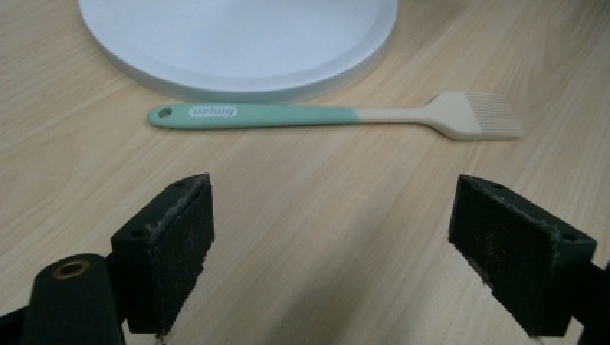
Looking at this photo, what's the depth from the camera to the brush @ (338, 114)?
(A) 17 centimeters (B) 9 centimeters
(A) 17 centimeters
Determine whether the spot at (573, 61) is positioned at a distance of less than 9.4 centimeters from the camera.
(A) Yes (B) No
(B) No
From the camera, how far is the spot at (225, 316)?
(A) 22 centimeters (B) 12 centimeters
(B) 12 centimeters
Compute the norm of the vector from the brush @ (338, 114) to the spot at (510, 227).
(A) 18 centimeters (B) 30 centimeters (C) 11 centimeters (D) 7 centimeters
(C) 11 centimeters
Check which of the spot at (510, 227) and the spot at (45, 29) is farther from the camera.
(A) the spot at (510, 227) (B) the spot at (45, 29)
(B) the spot at (45, 29)
